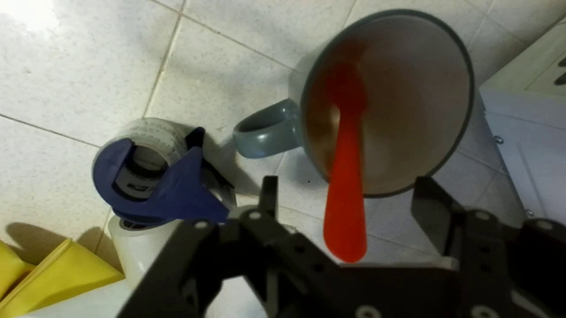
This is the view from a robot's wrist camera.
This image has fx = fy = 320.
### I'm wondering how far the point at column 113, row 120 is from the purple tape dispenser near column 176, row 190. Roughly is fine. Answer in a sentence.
The vector from the purple tape dispenser near column 176, row 190 to the point at column 113, row 120 has a length of 8 cm.

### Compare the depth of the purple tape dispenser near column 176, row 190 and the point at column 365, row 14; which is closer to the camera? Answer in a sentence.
From the camera's viewpoint, the closer of the purple tape dispenser near column 176, row 190 and the point at column 365, row 14 is the purple tape dispenser near column 176, row 190.

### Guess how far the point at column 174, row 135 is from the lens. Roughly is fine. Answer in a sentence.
From the look of it, the point at column 174, row 135 is 22 cm from the camera.

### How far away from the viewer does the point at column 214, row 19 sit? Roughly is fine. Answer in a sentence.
From the viewpoint of this photo, the point at column 214, row 19 is 22 cm away.

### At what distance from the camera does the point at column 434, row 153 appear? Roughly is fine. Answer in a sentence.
The estimated depth of the point at column 434, row 153 from the camera is 19 cm.

